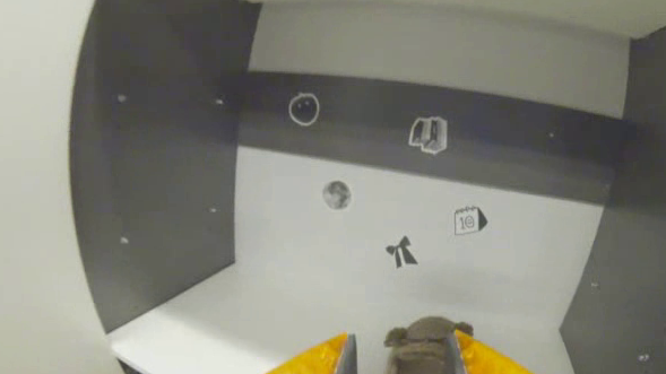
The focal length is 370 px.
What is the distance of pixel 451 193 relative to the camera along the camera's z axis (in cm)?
41.0

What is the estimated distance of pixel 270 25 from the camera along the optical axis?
1.531 ft

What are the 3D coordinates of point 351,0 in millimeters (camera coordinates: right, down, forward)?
(12, -272, 413)

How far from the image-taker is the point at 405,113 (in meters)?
0.42

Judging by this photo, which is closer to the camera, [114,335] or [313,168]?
[114,335]

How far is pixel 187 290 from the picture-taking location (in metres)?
0.45

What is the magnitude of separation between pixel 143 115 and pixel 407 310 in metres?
0.42

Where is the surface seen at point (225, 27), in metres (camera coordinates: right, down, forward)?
(-0.149, -0.231, 0.417)

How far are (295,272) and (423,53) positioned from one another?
37.7cm

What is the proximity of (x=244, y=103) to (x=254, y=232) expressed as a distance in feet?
0.69

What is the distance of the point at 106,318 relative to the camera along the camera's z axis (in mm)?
307

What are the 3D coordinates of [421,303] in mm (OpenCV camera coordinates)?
(112, 176, 449)

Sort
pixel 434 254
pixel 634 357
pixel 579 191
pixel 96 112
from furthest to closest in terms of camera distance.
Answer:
pixel 434 254
pixel 579 191
pixel 96 112
pixel 634 357

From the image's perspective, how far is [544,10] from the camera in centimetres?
30.2

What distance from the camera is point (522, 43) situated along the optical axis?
346mm

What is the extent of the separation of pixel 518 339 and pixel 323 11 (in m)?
0.55

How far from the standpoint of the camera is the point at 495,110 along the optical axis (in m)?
0.37

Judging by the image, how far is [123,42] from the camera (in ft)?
0.93

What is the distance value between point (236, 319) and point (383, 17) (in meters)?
0.45

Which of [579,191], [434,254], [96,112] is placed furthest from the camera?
[434,254]

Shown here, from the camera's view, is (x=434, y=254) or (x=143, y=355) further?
(x=434, y=254)

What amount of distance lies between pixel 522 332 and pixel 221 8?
0.62 metres
